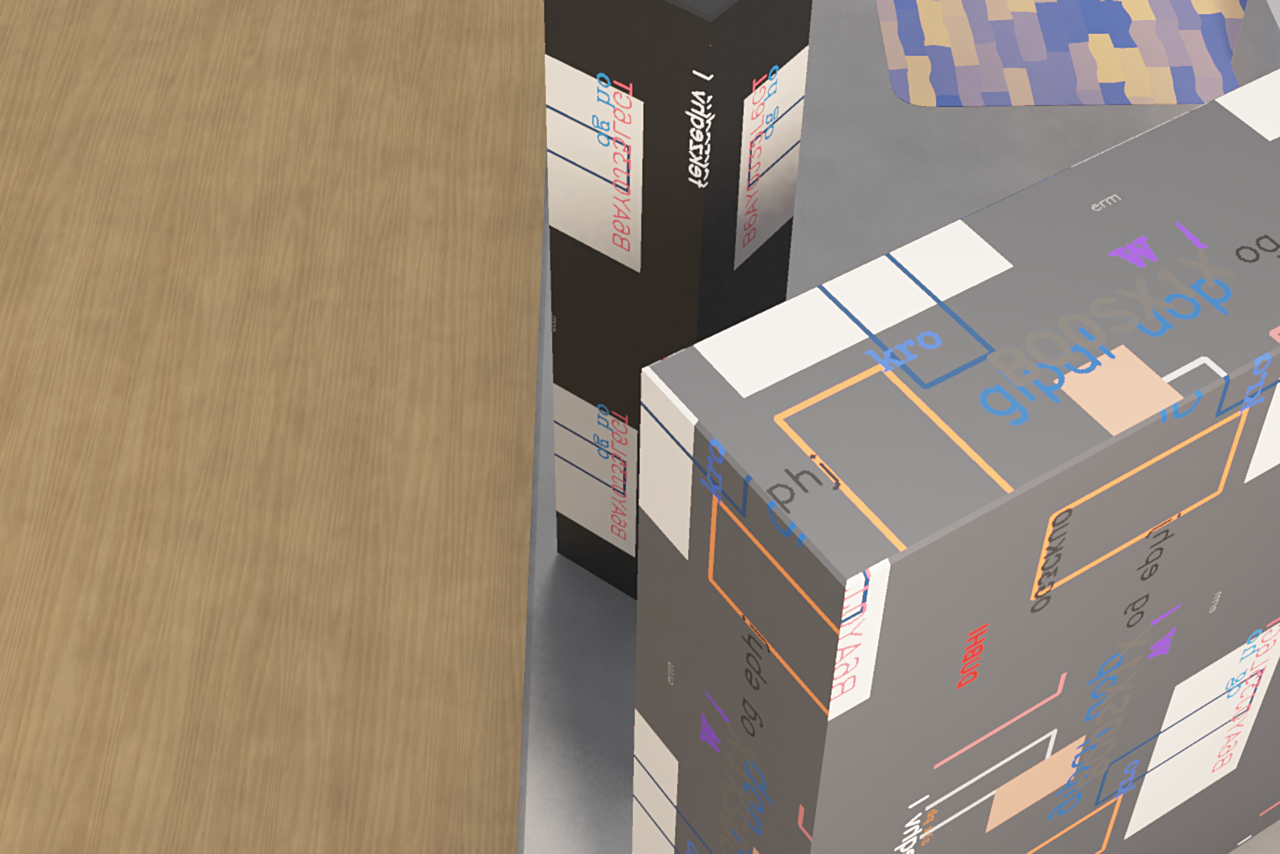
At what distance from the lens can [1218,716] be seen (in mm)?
469

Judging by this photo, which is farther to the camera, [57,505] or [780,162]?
[57,505]

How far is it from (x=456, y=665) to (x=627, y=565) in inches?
46.32

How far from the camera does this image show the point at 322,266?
2062mm

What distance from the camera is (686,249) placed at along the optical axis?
0.485 m

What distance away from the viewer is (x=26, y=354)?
1.976m

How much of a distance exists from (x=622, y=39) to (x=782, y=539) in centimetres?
15.4

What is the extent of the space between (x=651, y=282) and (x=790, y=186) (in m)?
0.041

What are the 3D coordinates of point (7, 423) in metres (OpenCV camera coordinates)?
(-0.570, -0.003, 1.917)

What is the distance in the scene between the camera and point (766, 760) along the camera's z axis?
388 millimetres

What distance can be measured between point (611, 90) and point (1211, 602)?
168mm

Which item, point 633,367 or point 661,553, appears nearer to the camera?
point 661,553

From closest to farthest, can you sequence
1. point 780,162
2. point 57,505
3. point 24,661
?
point 780,162 → point 24,661 → point 57,505

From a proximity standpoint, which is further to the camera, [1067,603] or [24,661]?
[24,661]

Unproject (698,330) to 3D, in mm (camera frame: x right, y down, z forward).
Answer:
(14, -23, 502)

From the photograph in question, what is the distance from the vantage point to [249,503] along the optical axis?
6.090ft

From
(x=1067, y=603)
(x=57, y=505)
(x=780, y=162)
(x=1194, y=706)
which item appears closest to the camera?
(x=1067, y=603)

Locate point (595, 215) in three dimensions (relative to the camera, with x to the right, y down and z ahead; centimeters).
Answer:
(-1.0, -5.0, 49.9)

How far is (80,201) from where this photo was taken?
2.121 m

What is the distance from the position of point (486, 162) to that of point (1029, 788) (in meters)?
1.788

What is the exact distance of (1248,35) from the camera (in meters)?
0.742

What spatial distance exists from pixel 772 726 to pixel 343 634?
1.413 meters

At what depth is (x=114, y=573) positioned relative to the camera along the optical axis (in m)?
1.801
